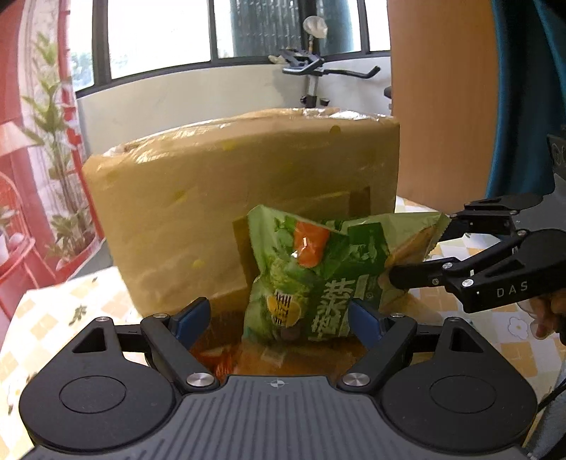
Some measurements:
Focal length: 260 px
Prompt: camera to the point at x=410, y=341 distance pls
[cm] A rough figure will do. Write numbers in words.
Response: Eight centimetres

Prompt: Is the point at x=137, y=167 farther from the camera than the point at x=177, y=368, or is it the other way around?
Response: The point at x=137, y=167

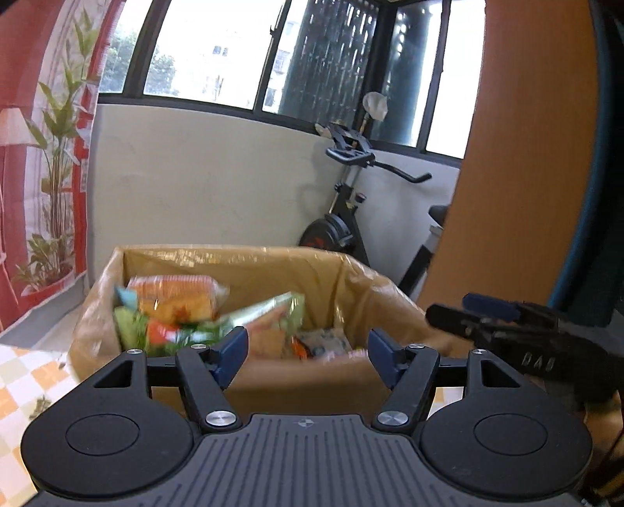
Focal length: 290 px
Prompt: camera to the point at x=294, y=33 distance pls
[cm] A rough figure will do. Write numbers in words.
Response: One hundred forty-one centimetres

